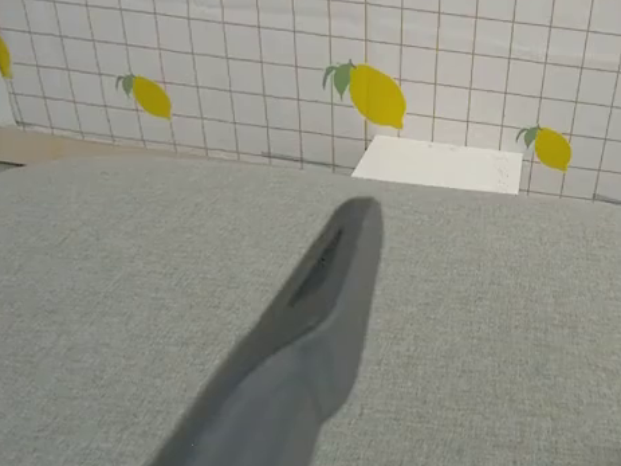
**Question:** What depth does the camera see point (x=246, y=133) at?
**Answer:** Approximately 1054 millimeters

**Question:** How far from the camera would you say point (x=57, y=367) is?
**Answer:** Approximately 322 millimeters

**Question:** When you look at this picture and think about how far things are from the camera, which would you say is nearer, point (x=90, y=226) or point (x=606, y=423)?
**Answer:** Point (x=606, y=423)

